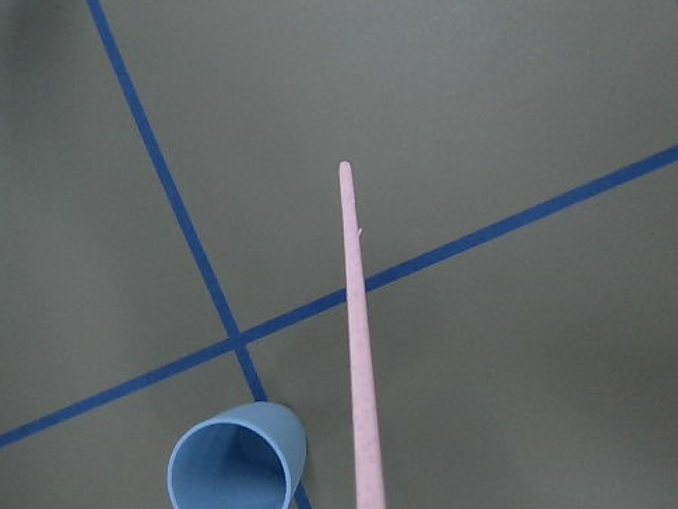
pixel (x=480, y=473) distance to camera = 47.3 centimetres
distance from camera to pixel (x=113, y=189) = 52.2 centimetres
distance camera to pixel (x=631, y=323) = 45.7 centimetres
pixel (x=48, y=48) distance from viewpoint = 53.3 centimetres
